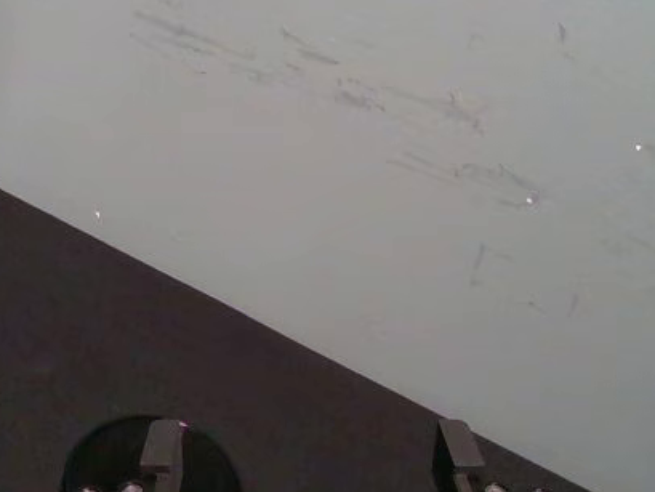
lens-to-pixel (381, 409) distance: 0.402 metres
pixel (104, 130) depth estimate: 0.432 metres
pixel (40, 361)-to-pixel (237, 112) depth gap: 0.083 metres
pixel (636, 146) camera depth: 0.359 metres
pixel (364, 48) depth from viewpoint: 0.375 metres
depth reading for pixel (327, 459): 0.344 metres
